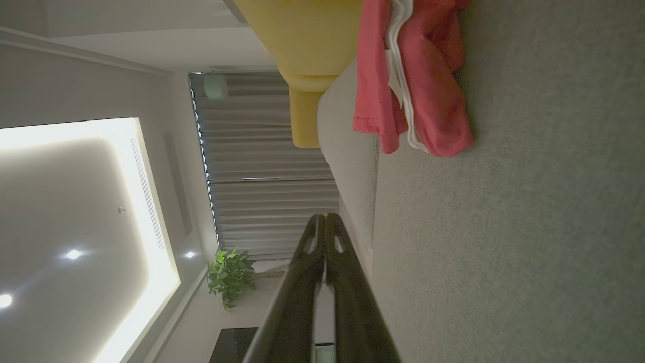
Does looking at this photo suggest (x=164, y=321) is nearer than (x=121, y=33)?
No

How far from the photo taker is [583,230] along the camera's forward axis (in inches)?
4.12

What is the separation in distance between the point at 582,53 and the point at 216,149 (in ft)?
13.253

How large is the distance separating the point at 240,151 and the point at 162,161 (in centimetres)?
103.5

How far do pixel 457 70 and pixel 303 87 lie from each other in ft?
6.747

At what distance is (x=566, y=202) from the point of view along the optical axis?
4.39 inches

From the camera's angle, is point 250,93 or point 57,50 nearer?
point 57,50

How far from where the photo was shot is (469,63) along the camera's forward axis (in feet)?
0.553

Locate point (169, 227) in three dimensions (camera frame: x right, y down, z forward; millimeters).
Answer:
(-2051, 342, 3286)

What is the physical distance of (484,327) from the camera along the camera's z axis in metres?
0.164

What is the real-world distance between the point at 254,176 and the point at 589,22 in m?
3.993

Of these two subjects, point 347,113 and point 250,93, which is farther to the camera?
point 250,93

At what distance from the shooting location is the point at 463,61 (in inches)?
6.82

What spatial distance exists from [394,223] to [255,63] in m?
2.988

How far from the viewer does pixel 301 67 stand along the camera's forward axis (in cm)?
122.2

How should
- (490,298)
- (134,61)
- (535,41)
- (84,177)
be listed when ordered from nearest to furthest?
(535,41), (490,298), (84,177), (134,61)

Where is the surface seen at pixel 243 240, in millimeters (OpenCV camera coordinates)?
(-1363, 673, 4254)

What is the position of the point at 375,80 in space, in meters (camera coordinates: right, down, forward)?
(0.042, -0.097, 0.198)

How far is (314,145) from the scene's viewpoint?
2958mm

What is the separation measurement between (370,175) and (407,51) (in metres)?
0.456

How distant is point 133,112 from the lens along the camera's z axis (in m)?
2.634

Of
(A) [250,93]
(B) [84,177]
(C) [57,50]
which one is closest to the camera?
(C) [57,50]

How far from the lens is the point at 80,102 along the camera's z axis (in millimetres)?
2013
